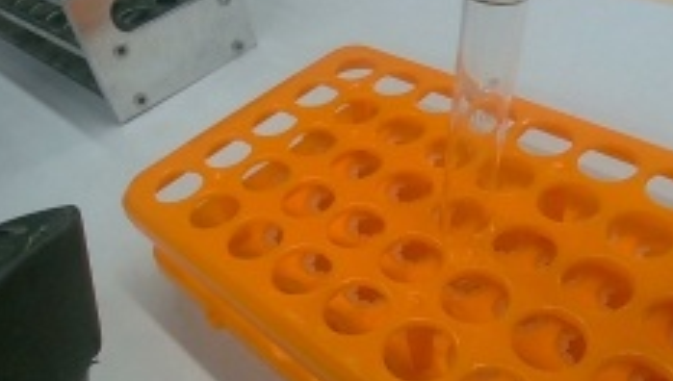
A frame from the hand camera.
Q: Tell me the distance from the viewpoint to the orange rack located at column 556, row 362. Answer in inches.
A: 5.8
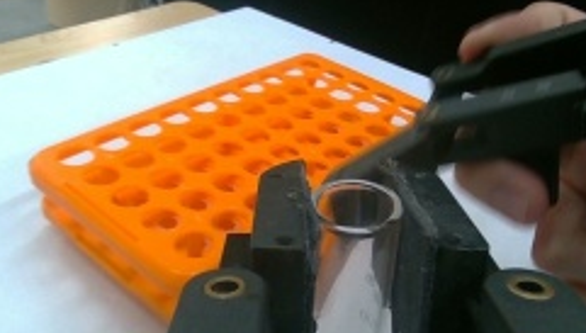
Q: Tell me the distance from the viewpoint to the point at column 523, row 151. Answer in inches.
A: 6.5
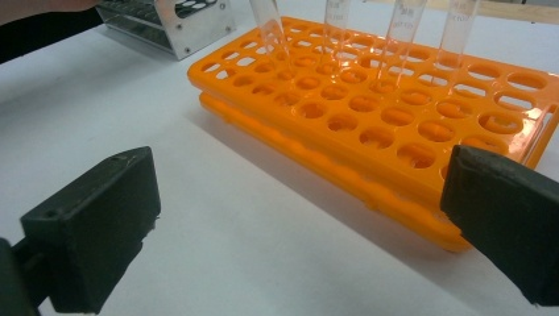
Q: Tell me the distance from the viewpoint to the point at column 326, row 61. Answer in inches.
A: 8.6
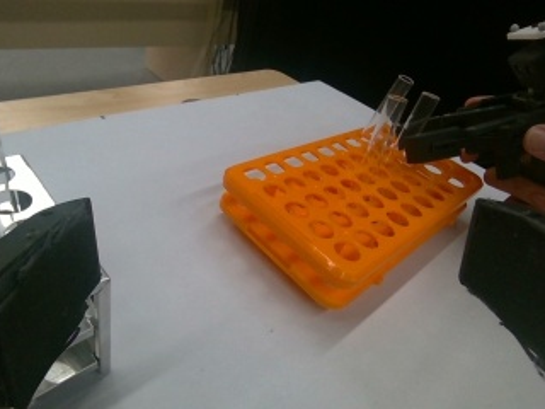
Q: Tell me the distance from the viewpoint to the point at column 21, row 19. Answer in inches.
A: 47.8
